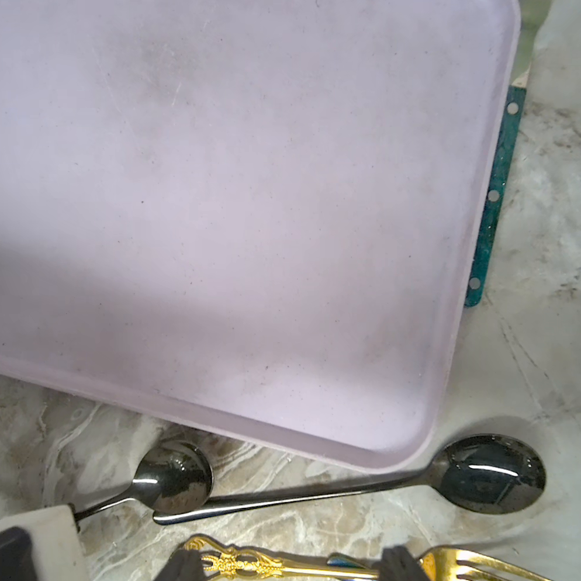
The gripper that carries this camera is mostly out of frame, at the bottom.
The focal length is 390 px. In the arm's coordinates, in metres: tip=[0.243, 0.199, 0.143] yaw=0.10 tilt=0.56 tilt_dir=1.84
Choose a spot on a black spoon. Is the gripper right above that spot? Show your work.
Black spoon: at (486, 471)
Spot straight below the gripper: (317, 466)
Error right in the image ≈ 0.085 m
Error up in the image ≈ 0.000 m
Image right, in the arm's axes = (cos(yaw), sin(yaw)) = (cos(0.10), sin(0.10)) = (0.995, 0.100)
Image up, in the arm's axes = (-sin(yaw), cos(yaw)) = (-0.100, 0.995)
Move = error right * image right + error up * image up = 0.085 * (0.995, 0.100) + 0.000 * (-0.100, 0.995) = (0.085, 0.009) m
Target = tip + move = (0.243, 0.199) + (0.085, 0.009) = (0.328, 0.208) m
Distance to move = sqrt(0.085^2 + 0.009^2) = 0.085 m
Lined up (within 0.02 m)? 0.085 >= 0.02, so no
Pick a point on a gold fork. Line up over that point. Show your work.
Gold fork: at (455, 567)
Spot straight below the gripper: (317, 466)
Error right in the image ≈ 0.074 m
Error up in the image ≈ -0.051 m
Image right, in the arm's axes = (cos(yaw), sin(yaw)) = (cos(0.10), sin(0.10)) = (0.995, 0.100)
Image up, in the arm's axes = (-sin(yaw), cos(yaw)) = (-0.100, 0.995)
Move = error right * image right + error up * image up = 0.074 * (0.995, 0.100) + (-0.051) * (-0.100, 0.995) = (0.079, -0.043) m
Target = tip + move = (0.243, 0.199) + (0.079, -0.043) = (0.322, 0.156) m
Distance to move = sqrt(0.079^2 + (-0.043)^2) = 0.090 m
Lined up before moving (within 0.02 m)? 0.090 >= 0.02, so no
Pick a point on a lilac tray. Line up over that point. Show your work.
Lilac tray: at (193, 182)
Spot straight below the gripper: (317, 466)
Error right in the image ≈ -0.075 m
Error up in the image ≈ 0.152 m
Image right, in the arm's axes = (cos(yaw), sin(yaw)) = (cos(0.10), sin(0.10)) = (0.995, 0.100)
Image up, in the arm's axes = (-sin(yaw), cos(yaw)) = (-0.100, 0.995)
Move = error right * image right + error up * image up = -0.075 * (0.995, 0.100) + 0.152 * (-0.100, 0.995) = (-0.090, 0.144) m
Target = tip + move = (0.243, 0.199) + (-0.090, 0.144) = (0.153, 0.343) m
Distance to move = sqrt((-0.090)^2 + 0.144^2) = 0.170 m
Lined up before moving (within 0.02 m)? 0.170 >= 0.02, so no
